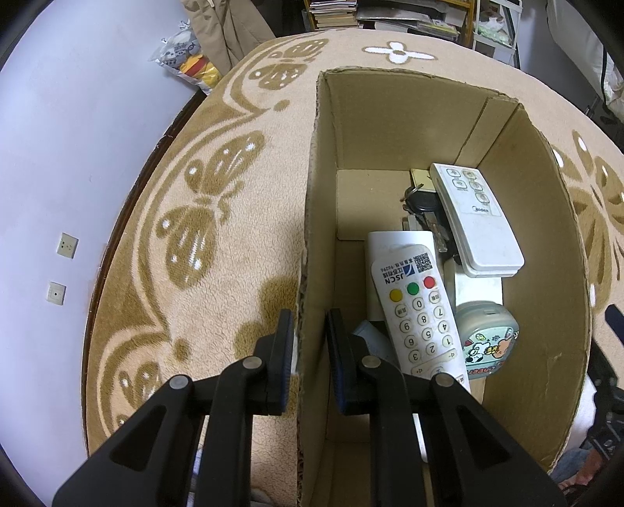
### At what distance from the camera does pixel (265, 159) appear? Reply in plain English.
The camera sees pixel (265, 159) at a depth of 9.6 in.

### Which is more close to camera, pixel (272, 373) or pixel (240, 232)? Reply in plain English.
For pixel (272, 373) versus pixel (240, 232), closer to the camera is pixel (272, 373).

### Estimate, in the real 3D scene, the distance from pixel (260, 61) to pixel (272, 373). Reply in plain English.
The direct distance between pixel (260, 61) and pixel (272, 373) works out to 19.3 in.

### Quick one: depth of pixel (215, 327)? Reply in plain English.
In camera coordinates, pixel (215, 327) has a depth of 8.0 in.

